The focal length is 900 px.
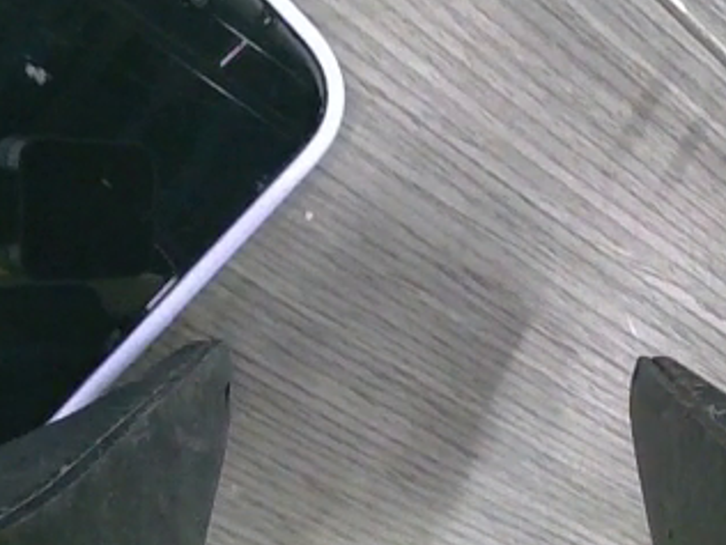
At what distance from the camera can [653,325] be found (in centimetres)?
18.3

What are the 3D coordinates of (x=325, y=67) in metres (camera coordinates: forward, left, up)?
(0.148, 0.006, 0.033)

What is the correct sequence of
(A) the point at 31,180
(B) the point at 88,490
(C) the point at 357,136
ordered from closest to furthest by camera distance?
(B) the point at 88,490 → (A) the point at 31,180 → (C) the point at 357,136

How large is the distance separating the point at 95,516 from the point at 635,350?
120 millimetres

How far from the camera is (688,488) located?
0.371ft

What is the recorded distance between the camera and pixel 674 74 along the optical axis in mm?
179

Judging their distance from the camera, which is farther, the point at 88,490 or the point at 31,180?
the point at 31,180

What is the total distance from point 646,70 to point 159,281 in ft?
0.342

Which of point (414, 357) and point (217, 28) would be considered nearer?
point (217, 28)

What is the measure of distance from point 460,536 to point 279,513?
0.120 feet

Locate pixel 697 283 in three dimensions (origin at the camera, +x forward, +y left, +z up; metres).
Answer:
(0.186, -0.071, -0.002)

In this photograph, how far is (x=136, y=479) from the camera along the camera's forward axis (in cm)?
10.9

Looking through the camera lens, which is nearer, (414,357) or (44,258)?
(44,258)

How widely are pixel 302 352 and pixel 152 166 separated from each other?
0.042 metres

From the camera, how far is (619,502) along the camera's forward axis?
0.184 metres

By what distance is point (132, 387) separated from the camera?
0.125 meters

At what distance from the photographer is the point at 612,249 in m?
0.178

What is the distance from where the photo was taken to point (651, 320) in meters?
0.183

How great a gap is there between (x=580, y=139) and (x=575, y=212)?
0.014 m

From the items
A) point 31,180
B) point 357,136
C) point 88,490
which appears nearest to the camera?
point 88,490

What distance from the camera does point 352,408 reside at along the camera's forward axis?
0.163 meters

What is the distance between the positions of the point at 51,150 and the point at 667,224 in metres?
0.118

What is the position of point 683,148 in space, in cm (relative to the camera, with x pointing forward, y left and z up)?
(18.2, -6.7, 2.6)
